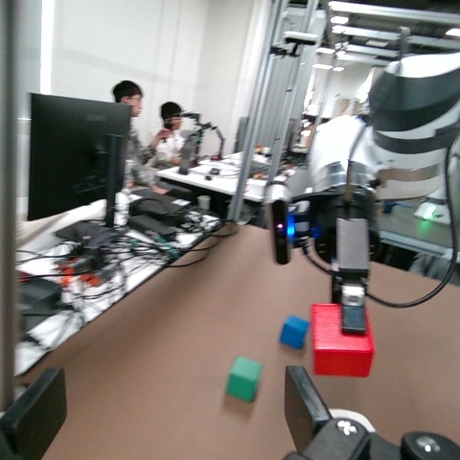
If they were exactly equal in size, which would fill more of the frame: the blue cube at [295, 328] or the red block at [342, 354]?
The red block
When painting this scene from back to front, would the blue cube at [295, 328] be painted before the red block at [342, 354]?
Yes
